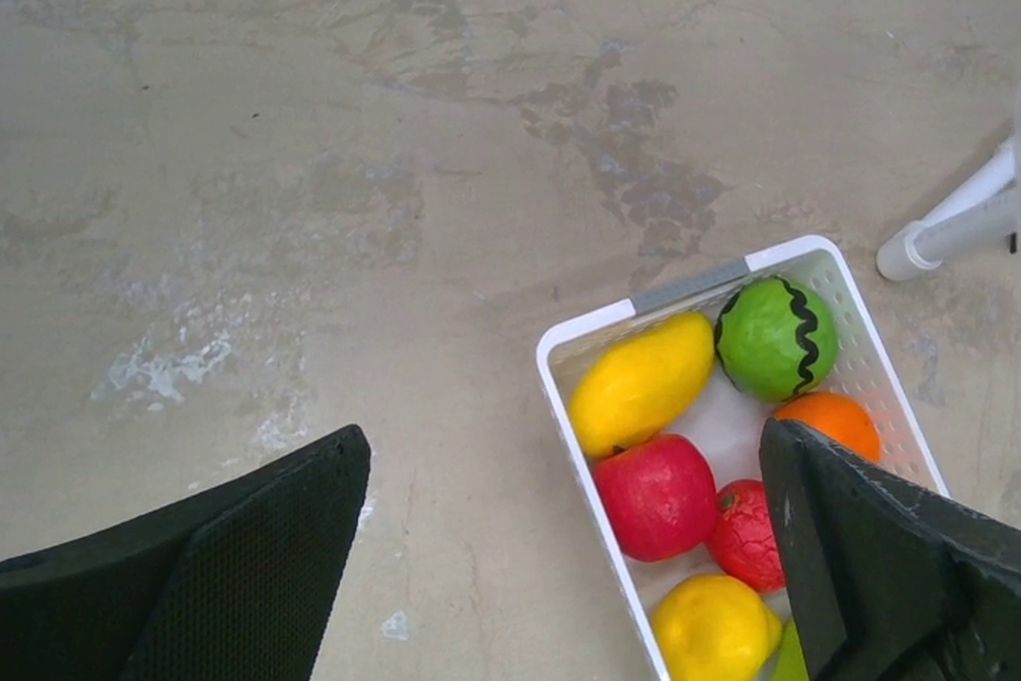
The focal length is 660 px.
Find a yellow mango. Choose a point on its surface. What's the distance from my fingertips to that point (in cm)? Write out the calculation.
Where the fingertips would meet: at (573, 428), depth: about 14.8 cm
Yellow mango: at (640, 384), depth: about 40.1 cm
Forward = object depth - fingertip depth = 40.1 - 14.8 = 25.3 cm
Right of the fingertips: about 2.7 cm
Down from the fingertips: about 1.5 cm
Total distance = sqrt(forward^2 + right^2 + down^2) = sqrt(25.3^2 + 2.7^2 + 1.5^2) = 25.5 cm
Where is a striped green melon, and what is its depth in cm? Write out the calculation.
Location: (777, 338)
Opposite edges: (733, 296), (821, 383)
Span in the image = sqrt((821 - 733)^2 + (383 - 296)^2) = 124 px
Physical span: about 7.8 cm
Depth = focal length * physical span / span in the image = 660 * 7.8 / 124 = 41.5 cm
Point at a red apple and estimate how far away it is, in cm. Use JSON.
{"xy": [657, 497], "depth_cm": 37.2}
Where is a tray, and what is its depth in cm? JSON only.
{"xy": [684, 290], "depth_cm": 39.2}
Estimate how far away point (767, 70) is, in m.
0.543
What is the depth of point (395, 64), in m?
0.472
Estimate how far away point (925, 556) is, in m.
0.076
